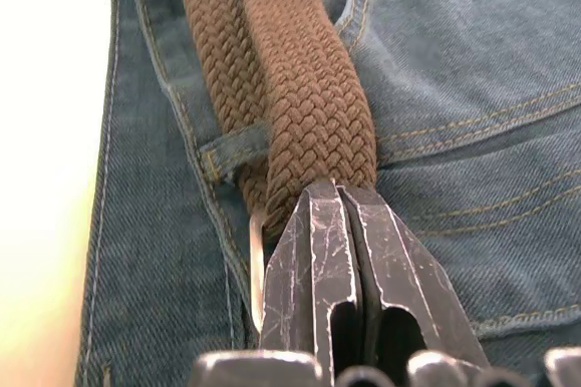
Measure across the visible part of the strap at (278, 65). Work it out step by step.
Real span ≈ 4.6 cm
Endpoints: (209, 88), (342, 44)
Span in the image = √((342 - 209)² + (88 - 44)²) = 140 px
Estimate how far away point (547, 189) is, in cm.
12.3
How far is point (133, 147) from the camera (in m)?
0.135
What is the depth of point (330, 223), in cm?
7.1
